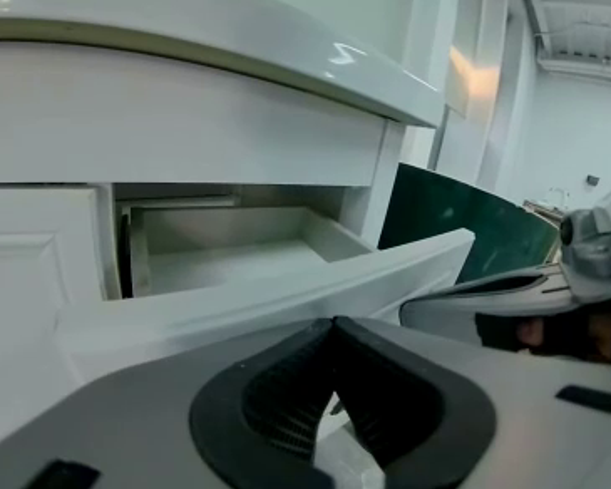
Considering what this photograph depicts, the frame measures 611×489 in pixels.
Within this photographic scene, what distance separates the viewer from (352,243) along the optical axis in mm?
319

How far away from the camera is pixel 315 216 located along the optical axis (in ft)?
1.207

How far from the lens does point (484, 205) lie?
0.369m

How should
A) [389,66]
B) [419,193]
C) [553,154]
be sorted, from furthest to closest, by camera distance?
[553,154]
[419,193]
[389,66]

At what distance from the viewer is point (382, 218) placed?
1.135ft

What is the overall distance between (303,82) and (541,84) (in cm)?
427.1

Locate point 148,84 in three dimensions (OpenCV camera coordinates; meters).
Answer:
(-0.106, -0.099, 0.130)

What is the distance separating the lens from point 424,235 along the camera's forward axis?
0.451 m

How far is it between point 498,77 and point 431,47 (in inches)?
41.67

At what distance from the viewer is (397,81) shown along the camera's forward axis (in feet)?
0.669

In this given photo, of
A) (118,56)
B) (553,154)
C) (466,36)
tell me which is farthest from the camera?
(553,154)

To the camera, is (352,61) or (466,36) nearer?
(352,61)

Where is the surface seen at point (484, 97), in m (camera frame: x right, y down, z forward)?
(1.419, -1.122, 1.474)

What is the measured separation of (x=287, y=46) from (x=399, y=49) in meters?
1.275

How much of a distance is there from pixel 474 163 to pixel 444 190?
1751 millimetres

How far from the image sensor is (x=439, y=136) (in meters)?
1.734

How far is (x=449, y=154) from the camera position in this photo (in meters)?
1.769

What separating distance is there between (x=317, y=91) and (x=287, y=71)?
0.164 feet

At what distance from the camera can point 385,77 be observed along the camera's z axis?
195 millimetres

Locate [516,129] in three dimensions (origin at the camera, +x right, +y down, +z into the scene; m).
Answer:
(2.326, -1.189, 2.018)

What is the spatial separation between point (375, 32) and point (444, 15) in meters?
0.449

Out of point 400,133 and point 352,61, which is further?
point 400,133

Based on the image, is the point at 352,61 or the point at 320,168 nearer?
the point at 352,61
